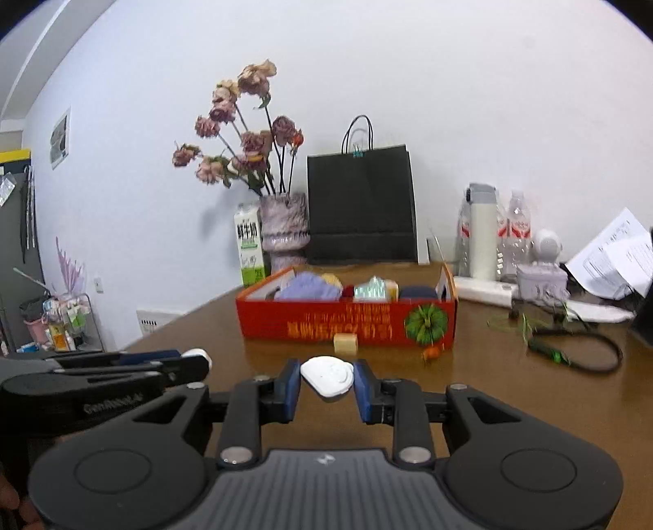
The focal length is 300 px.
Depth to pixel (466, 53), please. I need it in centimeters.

Roughly 53 cm from the viewpoint.

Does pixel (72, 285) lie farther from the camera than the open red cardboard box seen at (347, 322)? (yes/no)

yes

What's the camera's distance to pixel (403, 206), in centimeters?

It's about 63 cm away.

